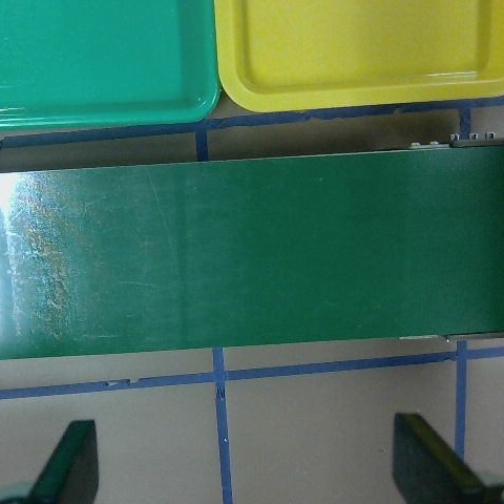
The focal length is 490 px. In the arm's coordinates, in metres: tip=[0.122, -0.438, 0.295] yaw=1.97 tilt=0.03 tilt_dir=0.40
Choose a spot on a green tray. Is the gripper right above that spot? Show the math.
Green tray: at (6, 63)
Spot straight below the gripper: (222, 291)
Error right in the image ~ -0.182 m
Error up in the image ~ 0.192 m
Image right, in the arm's axes = (cos(yaw), sin(yaw)) = (cos(1.97), sin(1.97)) = (-0.389, 0.921)
Image up, in the arm's axes = (-sin(yaw), cos(yaw)) = (-0.921, -0.389)
Move = error right * image right + error up * image up = -0.182 * (-0.389, 0.921) + 0.192 * (-0.921, -0.389) = (-0.106, -0.242) m
New position = tip + move = (0.122, -0.438) + (-0.106, -0.242) = (0.016, -0.680) m
Length of the move = sqrt((-0.106)**2 + (-0.242)**2) = 0.264 m
Lined up (within 0.02 m)? 0.264 >= 0.02, so no
